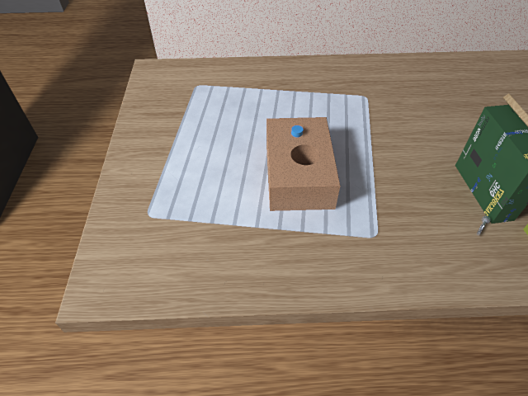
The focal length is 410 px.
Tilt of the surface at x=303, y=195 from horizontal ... 90°
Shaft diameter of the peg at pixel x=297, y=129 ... 1.5 centimeters
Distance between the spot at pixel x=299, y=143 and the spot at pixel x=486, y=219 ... 25.1 centimeters
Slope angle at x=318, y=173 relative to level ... 0°
